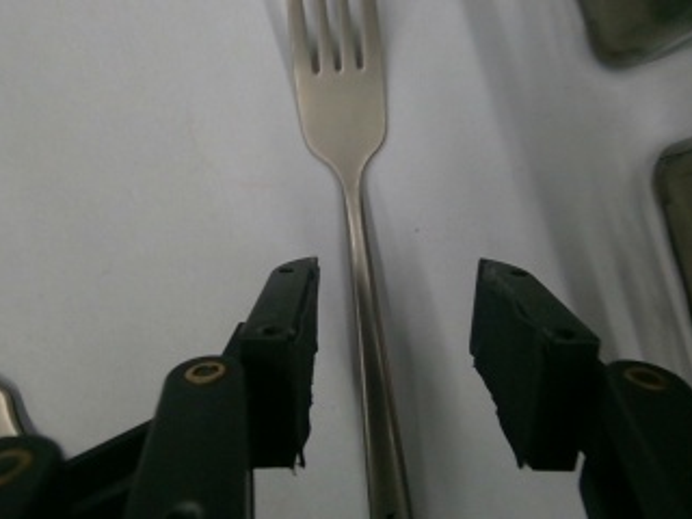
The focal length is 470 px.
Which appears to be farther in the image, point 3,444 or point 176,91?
point 176,91

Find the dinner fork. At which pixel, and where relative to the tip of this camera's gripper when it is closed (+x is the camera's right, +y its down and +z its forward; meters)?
(357,249), offset (-0.007, -0.009, 0.016)

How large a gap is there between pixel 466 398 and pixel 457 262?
0.125ft

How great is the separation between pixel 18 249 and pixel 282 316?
0.307ft

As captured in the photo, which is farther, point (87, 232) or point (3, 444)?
point (87, 232)

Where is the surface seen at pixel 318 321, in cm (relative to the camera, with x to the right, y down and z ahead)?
(-0.7, 1.7, 12.8)

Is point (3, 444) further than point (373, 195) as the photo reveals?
No

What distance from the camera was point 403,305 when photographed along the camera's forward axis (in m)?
0.129

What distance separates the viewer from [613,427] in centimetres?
6.2

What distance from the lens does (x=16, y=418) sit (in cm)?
12.7

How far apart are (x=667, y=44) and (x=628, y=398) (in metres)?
0.099

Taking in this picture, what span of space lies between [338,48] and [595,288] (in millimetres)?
97

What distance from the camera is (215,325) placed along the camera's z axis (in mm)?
128

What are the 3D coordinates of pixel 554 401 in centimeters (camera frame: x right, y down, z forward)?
(3.2, 2.2, 7.2)

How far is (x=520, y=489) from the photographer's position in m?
0.131

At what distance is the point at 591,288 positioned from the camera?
130 millimetres

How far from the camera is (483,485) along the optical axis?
0.131 m

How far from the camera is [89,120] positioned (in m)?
0.127
